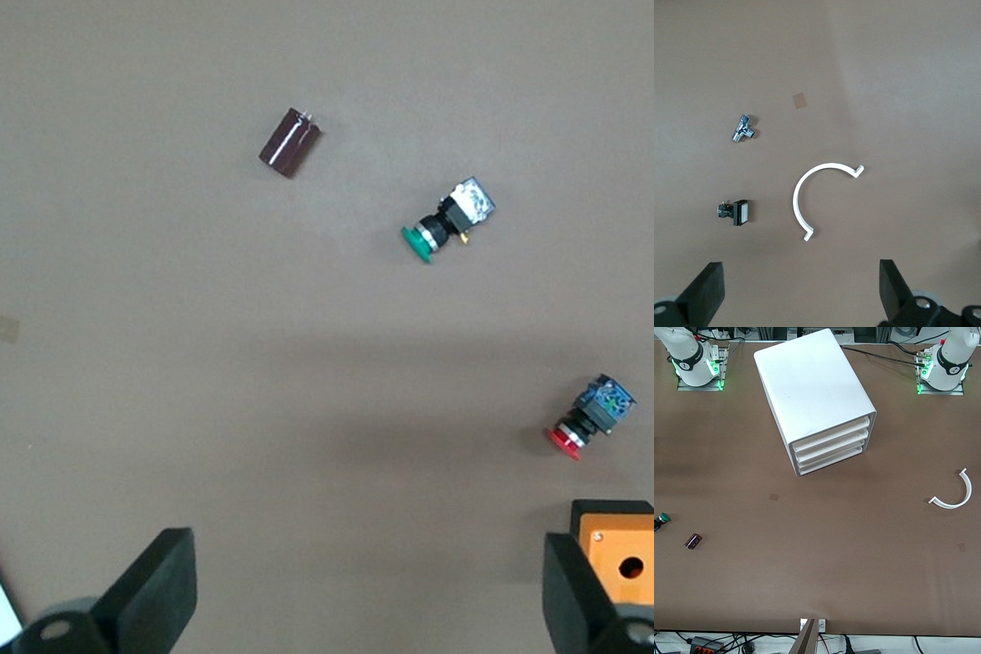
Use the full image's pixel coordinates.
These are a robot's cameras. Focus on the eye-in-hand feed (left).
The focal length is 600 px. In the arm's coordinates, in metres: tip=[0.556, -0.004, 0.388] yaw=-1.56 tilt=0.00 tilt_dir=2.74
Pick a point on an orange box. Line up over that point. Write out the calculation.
Orange box: at (625, 553)
Going straight down, the gripper lands at: (398, 343)
Error right in the picture ≈ 0.196 m
Error up in the picture ≈ -0.180 m
Picture right, in the arm's axes = (cos(yaw), sin(yaw)) = (cos(-1.56), sin(-1.56)) = (0.011, -1.000)
Picture up, in the arm's axes = (-sin(yaw), cos(yaw)) = (1.000, 0.011)
Move = error right × picture right + error up × picture up = 0.196 × (0.011, -1.000) + (-0.180) × (1.000, 0.011) = (-0.178, -0.198) m
Goal = tip + move = (0.556, -0.004) + (-0.178, -0.198) = (0.378, -0.202) m
Length of the move = √((-0.178)² + (-0.198)²) = 0.266 m
Lined up already (within 0.02 m)? 0.266 ≥ 0.02, so no
